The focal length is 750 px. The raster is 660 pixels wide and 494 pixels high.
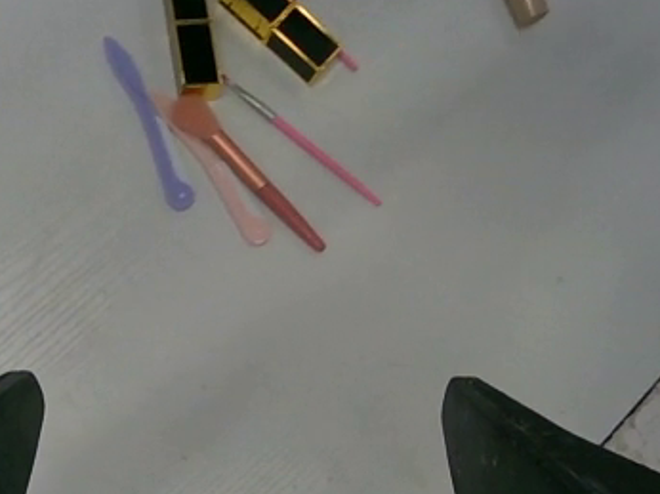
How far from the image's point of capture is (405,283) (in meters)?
0.446

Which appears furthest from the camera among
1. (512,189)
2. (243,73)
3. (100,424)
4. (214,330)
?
(512,189)

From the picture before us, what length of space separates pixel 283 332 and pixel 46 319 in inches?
5.08

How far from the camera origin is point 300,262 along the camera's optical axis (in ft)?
1.408

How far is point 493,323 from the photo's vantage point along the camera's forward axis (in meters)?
0.459

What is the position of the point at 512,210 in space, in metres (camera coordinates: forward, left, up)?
(0.476, -0.112, 0.022)

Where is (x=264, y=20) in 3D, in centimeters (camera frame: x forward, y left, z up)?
(42.7, 3.7, 12.7)

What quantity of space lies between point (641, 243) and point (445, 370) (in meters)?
0.163

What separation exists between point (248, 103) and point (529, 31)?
19.5 centimetres

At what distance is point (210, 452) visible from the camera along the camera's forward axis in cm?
39.5

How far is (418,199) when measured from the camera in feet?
1.504

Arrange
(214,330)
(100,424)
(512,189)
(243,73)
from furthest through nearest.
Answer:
(512,189) → (243,73) → (214,330) → (100,424)

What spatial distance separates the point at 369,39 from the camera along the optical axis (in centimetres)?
46.7

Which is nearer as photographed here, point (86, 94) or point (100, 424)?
point (100, 424)

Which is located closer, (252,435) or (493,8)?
(252,435)

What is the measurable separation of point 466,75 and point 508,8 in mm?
57

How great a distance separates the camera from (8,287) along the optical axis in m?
0.379

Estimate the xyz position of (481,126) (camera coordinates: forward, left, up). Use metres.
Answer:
(0.480, -0.094, 0.074)

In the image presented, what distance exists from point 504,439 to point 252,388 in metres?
0.308

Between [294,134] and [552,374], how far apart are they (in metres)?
0.214

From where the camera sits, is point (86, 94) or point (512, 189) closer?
point (86, 94)

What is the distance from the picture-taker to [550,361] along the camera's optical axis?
46.6 centimetres

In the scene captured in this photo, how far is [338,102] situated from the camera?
0.454 meters
